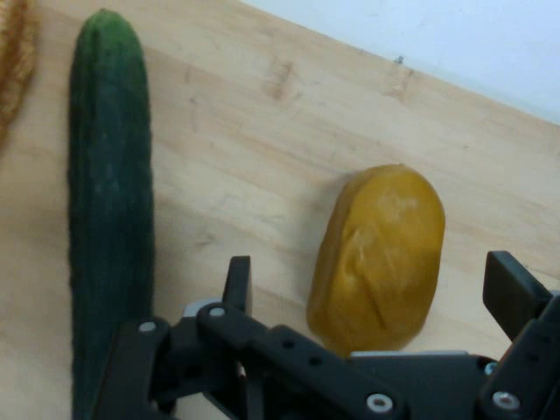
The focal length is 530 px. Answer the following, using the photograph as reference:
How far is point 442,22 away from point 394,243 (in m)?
0.142

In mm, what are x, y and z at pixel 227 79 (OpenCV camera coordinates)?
(-26, -66, 266)

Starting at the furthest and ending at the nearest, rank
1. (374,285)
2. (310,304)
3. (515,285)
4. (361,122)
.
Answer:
(361,122) → (310,304) → (374,285) → (515,285)

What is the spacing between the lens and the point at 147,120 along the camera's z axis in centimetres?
25.0

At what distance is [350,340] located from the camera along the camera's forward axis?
0.206 metres

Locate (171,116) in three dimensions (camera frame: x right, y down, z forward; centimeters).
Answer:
(-5.4, -4.6, 26.3)

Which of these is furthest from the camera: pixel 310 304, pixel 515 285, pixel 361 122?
pixel 361 122

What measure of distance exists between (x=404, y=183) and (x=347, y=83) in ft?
0.264

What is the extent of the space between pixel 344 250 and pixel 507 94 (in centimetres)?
13.5

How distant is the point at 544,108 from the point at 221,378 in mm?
222

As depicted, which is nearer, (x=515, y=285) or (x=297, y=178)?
(x=515, y=285)

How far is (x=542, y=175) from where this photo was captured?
25.8 centimetres

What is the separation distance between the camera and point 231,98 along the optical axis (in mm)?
265

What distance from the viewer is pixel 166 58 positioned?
0.268 meters

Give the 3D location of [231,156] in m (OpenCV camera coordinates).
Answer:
(-0.024, -0.026, 0.259)

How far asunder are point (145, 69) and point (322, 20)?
9.5cm

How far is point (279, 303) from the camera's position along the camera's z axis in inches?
9.68

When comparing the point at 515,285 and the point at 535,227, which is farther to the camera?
the point at 535,227

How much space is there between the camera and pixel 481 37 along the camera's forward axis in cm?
27.8

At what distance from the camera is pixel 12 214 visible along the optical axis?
0.254m

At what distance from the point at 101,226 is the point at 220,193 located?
5.7cm

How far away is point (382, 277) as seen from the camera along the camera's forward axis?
201mm
